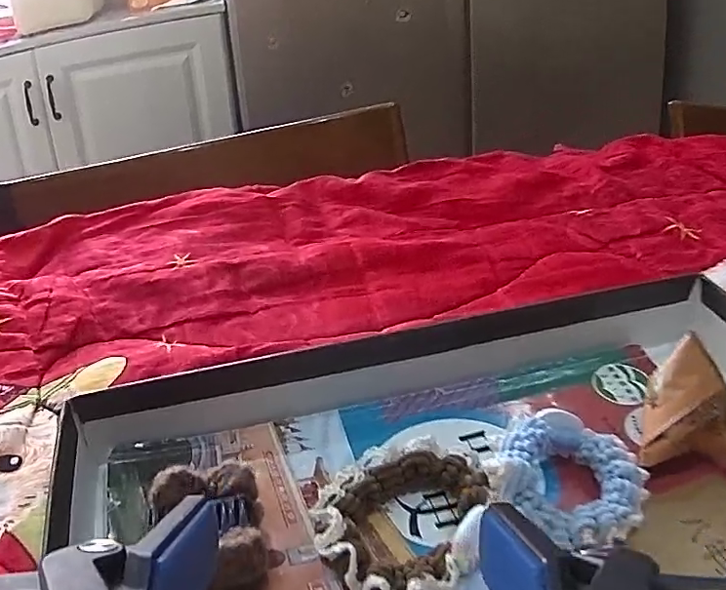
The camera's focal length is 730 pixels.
The distance between the lens and the point at (x=134, y=534) is 266 mm.
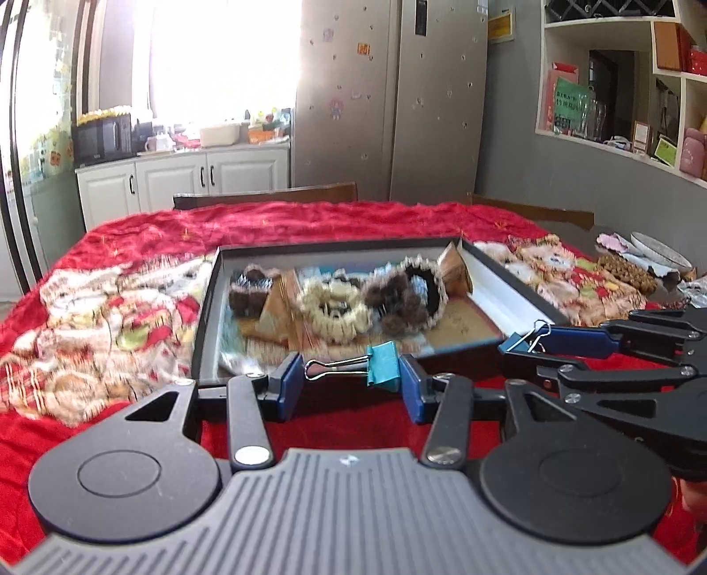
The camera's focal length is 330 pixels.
The distance between the lens and the point at (x=85, y=328) is 263 mm.
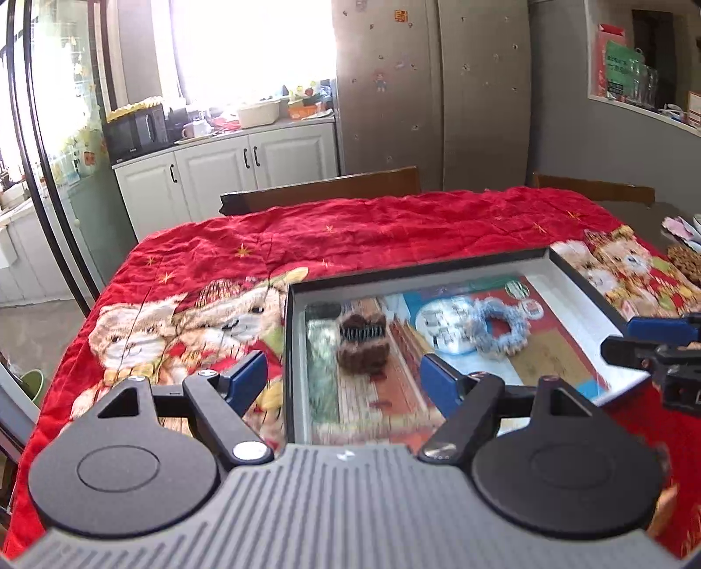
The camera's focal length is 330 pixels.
The distance between the lens and the point at (x=478, y=29) is 1008 mm.
